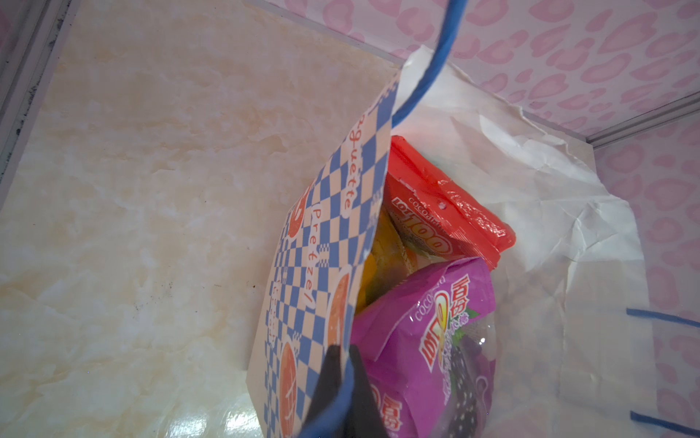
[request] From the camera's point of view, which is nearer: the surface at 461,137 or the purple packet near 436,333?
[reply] purple packet near 436,333
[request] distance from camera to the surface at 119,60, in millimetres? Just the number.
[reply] 322
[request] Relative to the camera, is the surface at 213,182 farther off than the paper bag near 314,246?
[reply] yes
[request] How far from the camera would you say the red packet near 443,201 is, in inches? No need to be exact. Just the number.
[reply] 8
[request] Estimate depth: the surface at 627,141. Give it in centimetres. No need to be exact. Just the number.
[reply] 65
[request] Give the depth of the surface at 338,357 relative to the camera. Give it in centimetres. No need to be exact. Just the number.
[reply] 8
